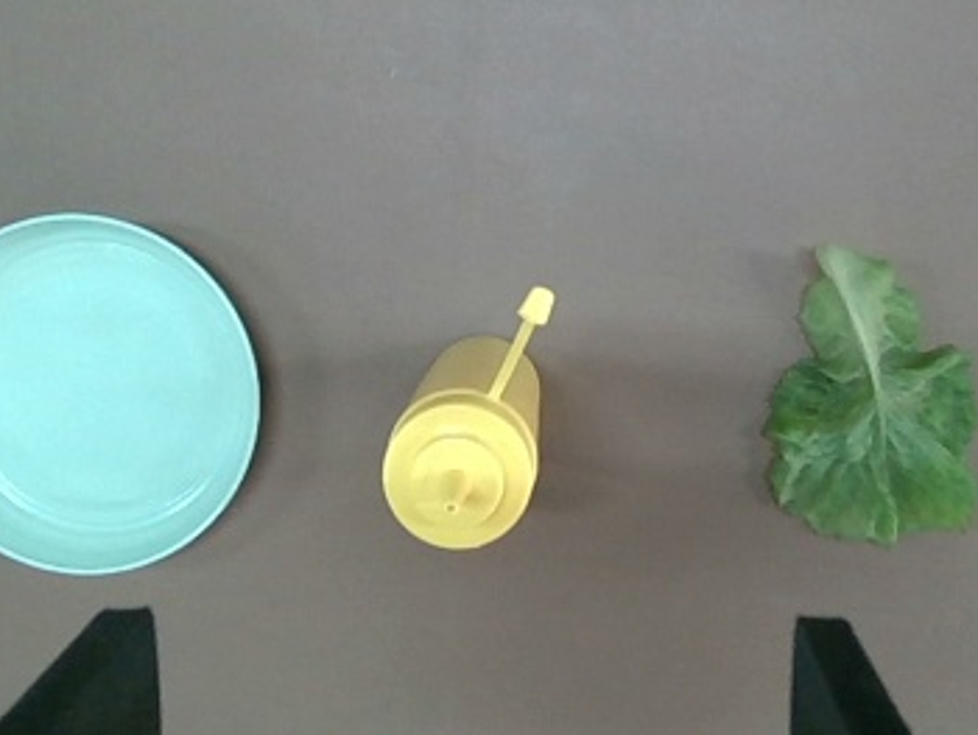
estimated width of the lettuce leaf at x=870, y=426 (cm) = 10.5
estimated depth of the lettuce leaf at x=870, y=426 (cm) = 57.5
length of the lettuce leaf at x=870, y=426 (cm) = 15.2
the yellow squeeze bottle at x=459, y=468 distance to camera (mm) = 431
